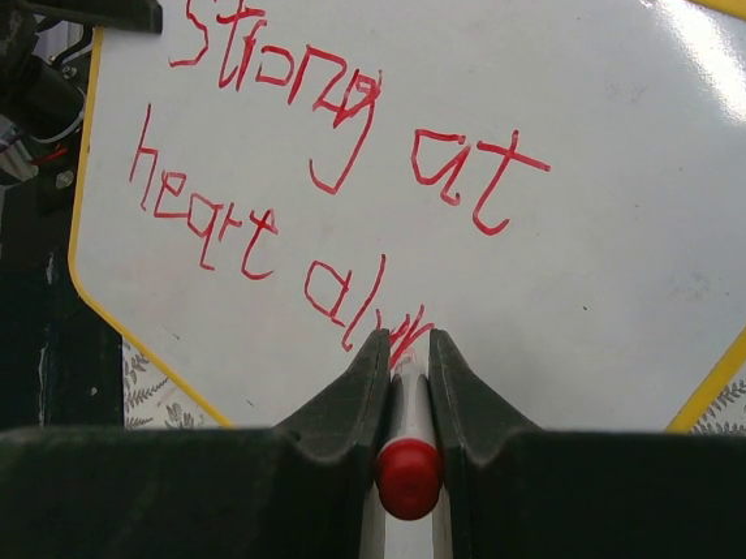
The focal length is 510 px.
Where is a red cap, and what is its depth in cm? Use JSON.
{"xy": [409, 465], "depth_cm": 7.8}
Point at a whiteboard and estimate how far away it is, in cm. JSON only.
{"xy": [551, 159], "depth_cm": 18.3}
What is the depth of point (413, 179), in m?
0.210
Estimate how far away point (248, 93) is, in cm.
24.3
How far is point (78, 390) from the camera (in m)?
0.374
